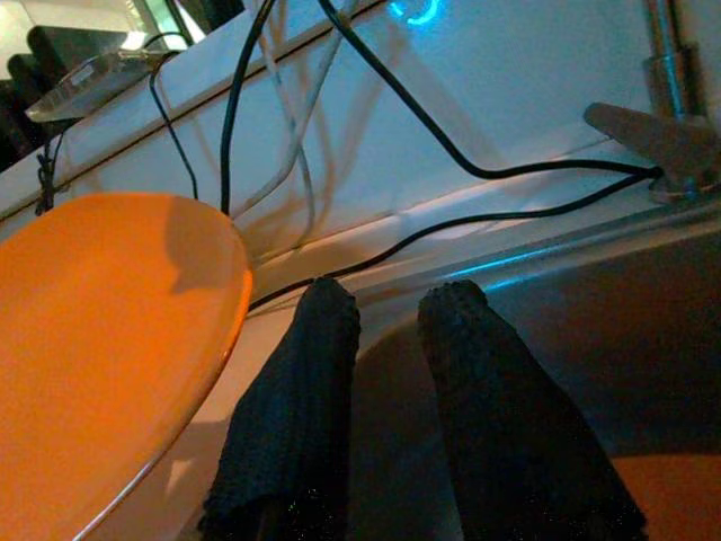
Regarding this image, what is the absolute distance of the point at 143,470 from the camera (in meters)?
0.13

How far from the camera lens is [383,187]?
394 millimetres

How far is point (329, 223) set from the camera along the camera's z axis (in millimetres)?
425

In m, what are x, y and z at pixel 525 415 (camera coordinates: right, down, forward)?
(0.024, 0.021, 0.063)

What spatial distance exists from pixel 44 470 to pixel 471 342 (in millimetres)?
157

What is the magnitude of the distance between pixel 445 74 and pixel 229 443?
334 millimetres

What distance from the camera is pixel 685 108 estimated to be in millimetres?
257

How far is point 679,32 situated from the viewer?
25.1cm

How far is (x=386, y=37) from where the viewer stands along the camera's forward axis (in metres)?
0.34

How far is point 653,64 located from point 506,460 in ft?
0.93

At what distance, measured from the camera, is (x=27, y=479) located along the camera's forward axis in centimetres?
15.0

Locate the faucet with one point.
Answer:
[664,123]

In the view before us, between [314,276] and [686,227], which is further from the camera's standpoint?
[314,276]

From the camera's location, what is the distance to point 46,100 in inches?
14.94

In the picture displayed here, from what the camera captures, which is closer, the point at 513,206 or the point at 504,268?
the point at 504,268

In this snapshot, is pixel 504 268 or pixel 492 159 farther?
pixel 492 159

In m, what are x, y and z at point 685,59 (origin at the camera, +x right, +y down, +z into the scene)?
(0.184, -0.117, 0.249)

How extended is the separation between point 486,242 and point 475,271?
0.04m
